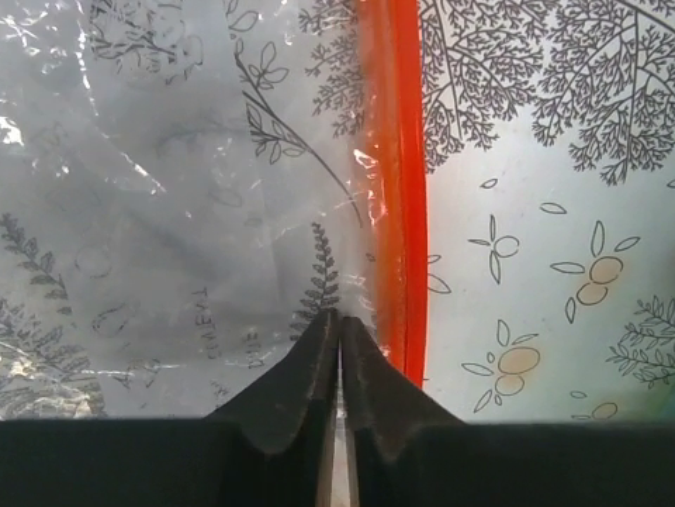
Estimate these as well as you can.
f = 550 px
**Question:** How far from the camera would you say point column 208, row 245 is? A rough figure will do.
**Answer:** Its depth is about 14 cm.

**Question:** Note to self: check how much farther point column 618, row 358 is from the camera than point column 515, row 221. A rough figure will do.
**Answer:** Point column 618, row 358 is 3 cm farther back.

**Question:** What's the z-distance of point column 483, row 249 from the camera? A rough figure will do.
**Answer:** Estimated at 14 cm.

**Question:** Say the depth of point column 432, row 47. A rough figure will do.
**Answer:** Roughly 12 cm.

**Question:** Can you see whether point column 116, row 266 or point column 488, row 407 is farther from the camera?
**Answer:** That's point column 488, row 407.

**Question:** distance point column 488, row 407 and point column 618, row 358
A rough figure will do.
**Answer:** Straight line: 4 cm.

